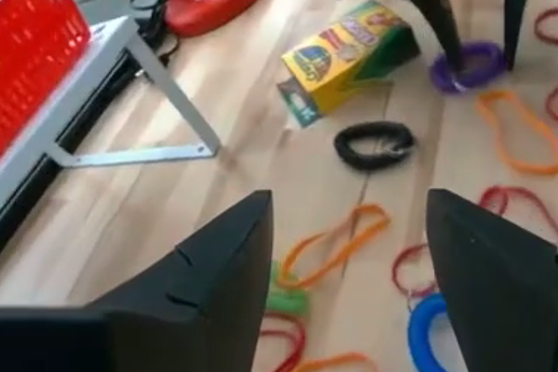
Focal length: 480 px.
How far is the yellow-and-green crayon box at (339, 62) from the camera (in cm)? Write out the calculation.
Physical span: about 12.2 cm
Edges: (284, 98), (404, 22)
Span in pixels = sqrt((404 - 284)^2 + (98 - 22)^2) = 142 px
Distance = focal length * physical span / span in pixels = 480 * 12.2 / 142 = 41.2 cm
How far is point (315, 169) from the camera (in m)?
0.348
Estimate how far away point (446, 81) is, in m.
0.349
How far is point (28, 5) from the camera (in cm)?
27.9
